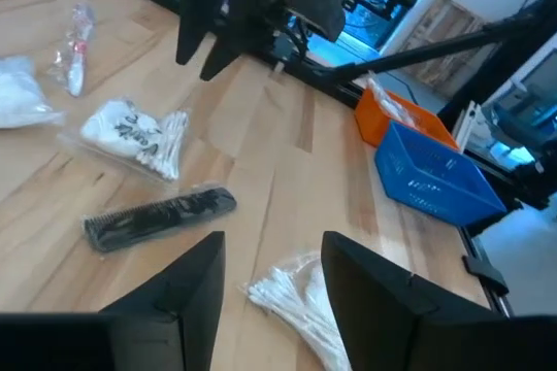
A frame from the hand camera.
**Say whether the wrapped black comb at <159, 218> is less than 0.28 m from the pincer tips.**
yes

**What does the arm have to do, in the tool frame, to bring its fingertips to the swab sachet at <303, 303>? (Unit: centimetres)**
right by 3.0 cm, then down by 10.7 cm, then forward by 10.5 cm

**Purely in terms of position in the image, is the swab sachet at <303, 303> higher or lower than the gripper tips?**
lower

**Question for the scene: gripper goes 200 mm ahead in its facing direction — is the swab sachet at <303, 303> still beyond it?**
no

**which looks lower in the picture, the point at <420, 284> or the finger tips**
the point at <420, 284>

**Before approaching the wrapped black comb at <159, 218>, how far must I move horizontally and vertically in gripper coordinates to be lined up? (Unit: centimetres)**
left by 7.8 cm, then down by 5.3 cm

